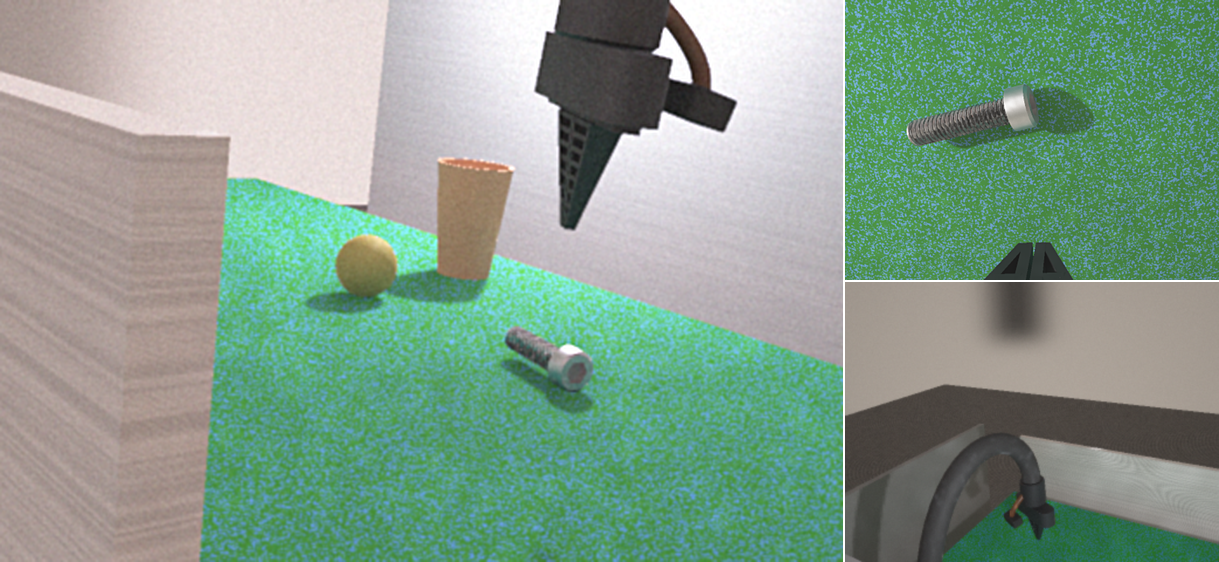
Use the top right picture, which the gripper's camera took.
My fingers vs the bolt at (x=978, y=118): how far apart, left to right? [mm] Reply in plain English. Laterally, the bolt at (x=978, y=118) lies away from the gripper tips by 47 mm to the left.
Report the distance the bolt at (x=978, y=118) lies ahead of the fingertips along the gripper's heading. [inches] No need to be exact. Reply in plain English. Depth-wise, along the approach, the bolt at (x=978, y=118) lies in front of the fingers by 4 in.
